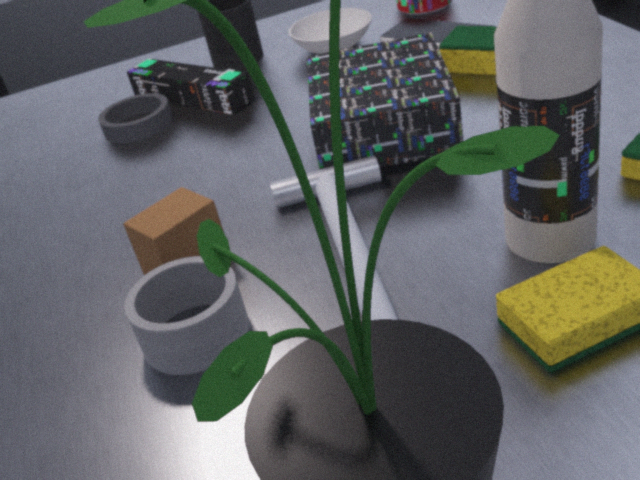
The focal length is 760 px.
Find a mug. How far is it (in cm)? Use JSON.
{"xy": [243, 27], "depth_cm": 107.6}
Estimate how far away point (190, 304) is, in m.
0.67
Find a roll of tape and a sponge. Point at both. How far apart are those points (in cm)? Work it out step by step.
Roll of tape: at (177, 297), depth: about 66.0 cm
Sponge: at (573, 307), depth: about 54.1 cm
Difference in the image plane: about 30.4 cm
Depth difference = 66.0 - 54.1 = 11.9 cm
Total distance = sqrt(difference in the image plane^2 + depth difference^2) = sqrt(30.4^2 + 11.9^2) = 32.6 cm
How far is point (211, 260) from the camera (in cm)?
40.3
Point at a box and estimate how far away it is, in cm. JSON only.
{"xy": [386, 102], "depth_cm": 78.4}
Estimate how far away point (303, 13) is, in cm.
125.1
